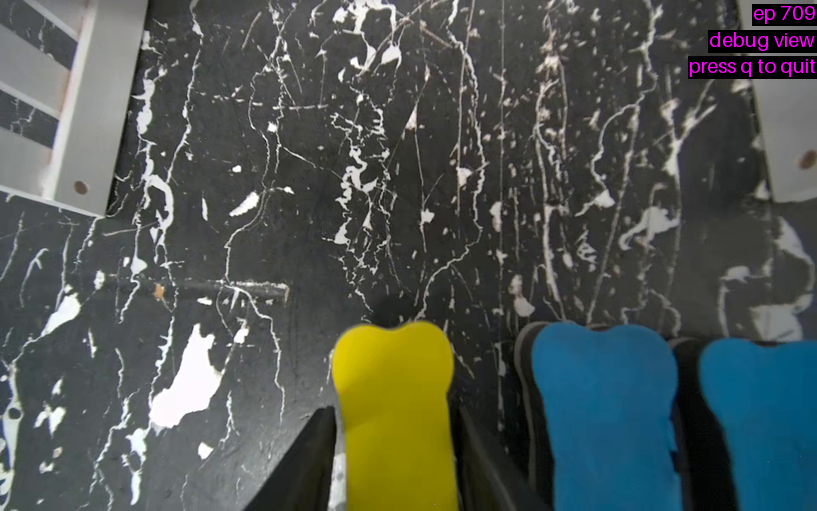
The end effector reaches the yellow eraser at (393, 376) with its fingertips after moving 0.1 centimeters left, 1.7 centimeters up and 0.3 centimeters forward.
